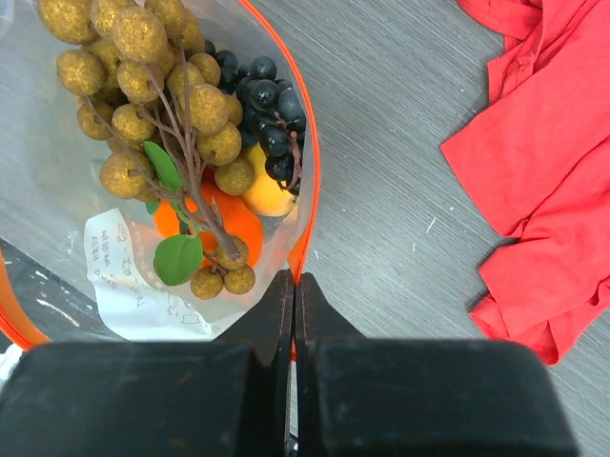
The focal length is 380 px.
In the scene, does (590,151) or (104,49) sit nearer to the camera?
(104,49)

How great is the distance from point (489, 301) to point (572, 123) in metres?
0.174

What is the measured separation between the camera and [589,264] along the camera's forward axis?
1.111 ft

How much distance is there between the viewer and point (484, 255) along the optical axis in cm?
36.5

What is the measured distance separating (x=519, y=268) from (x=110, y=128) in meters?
0.354

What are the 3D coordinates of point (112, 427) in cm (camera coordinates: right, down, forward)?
(-1.5, 1.6, 3.0)

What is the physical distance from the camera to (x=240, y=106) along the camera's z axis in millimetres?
217

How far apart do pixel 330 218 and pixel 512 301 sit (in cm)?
19.1

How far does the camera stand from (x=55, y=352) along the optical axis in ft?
0.112

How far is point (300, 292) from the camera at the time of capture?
11.6cm

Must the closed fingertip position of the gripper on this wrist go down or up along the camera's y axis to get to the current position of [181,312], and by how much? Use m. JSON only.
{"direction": "down", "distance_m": 0.026}

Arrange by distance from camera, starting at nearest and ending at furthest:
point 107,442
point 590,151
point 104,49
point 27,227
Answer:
1. point 107,442
2. point 104,49
3. point 590,151
4. point 27,227

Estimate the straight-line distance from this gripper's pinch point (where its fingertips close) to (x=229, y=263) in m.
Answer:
0.063

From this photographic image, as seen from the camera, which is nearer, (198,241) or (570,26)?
(198,241)

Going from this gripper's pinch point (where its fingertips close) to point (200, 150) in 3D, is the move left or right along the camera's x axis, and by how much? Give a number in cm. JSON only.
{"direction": "left", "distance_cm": 5.0}

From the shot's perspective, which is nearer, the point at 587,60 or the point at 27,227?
the point at 587,60

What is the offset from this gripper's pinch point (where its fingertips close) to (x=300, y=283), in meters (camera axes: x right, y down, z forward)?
(0.002, -0.001, -0.025)

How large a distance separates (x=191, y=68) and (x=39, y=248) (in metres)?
0.294

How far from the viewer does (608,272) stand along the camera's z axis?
0.337m

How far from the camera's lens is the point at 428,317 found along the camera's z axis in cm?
37.8

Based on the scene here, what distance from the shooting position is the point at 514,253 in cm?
34.9

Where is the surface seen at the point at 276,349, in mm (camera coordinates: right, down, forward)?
(-5, 23, 73)

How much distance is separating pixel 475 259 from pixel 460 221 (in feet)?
0.136

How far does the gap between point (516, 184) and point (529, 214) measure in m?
0.034

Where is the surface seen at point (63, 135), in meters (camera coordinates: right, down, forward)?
(-0.221, -0.091, 0.347)

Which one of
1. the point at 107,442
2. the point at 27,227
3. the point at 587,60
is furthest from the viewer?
the point at 27,227

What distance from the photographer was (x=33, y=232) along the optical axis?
0.369m
